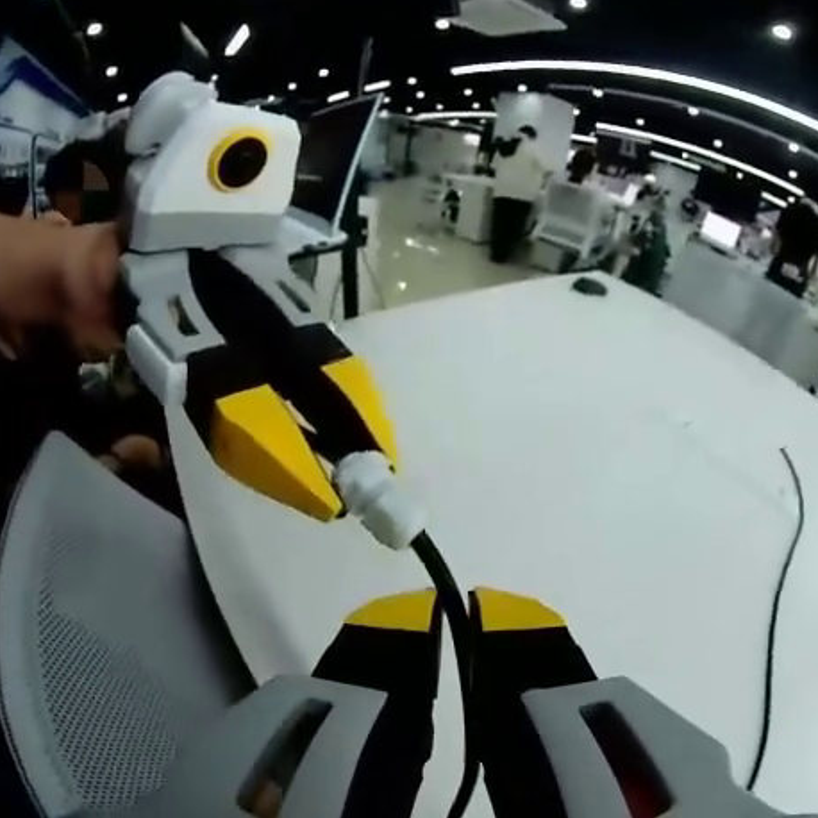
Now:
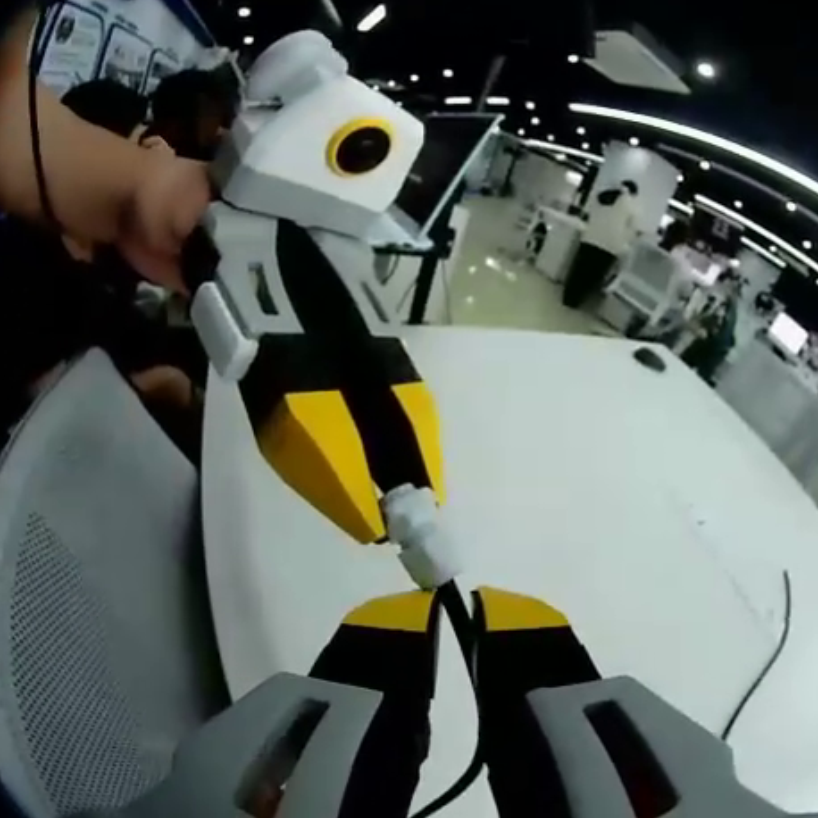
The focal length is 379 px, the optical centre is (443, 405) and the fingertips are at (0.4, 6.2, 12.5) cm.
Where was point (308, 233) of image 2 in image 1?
[218, 254]
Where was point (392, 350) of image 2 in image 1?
[317, 335]
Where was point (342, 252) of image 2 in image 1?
[253, 261]
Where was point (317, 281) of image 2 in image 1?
[233, 293]
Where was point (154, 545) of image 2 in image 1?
[165, 602]
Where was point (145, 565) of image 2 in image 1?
[162, 623]
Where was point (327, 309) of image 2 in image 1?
[247, 315]
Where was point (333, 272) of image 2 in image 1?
[248, 281]
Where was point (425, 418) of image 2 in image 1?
[362, 389]
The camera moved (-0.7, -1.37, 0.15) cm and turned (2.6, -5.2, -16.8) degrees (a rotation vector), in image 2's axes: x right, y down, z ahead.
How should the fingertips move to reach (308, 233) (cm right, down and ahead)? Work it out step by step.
Match in image 1: (218, 254)
Lens distortion: too large to triangulate
Estimated depth ≈ 13.9 cm
Right of the camera ≈ -5.6 cm
Down from the camera ≈ -7.2 cm
From the fingertips = (right, down, depth) - fingertips = (-5.6, -7.2, 13.9) - (0.4, 6.2, 12.5) = (-6.0, -13.4, 1.4) cm
If I closed now, would that point be between the fingertips? no
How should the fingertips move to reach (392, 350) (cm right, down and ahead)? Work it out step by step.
Match in image 1: (317, 335)
Lens distortion: too large to triangulate
Estimated depth ≈ 14.0 cm
Right of the camera = (x - centre x) * depth / focal length = (392 - 443) * 14.0 / 379 = -1.9 cm
Down from the camera = (y - centre y) * depth / focal length = (350 - 405) * 14.0 / 379 = -2.0 cm
From the fingertips = (right, down, depth) - fingertips = (-1.9, -2.0, 14.0) - (0.4, 6.2, 12.5) = (-2.3, -8.2, 1.5) cm
If I closed now, would that point be between the fingertips? no
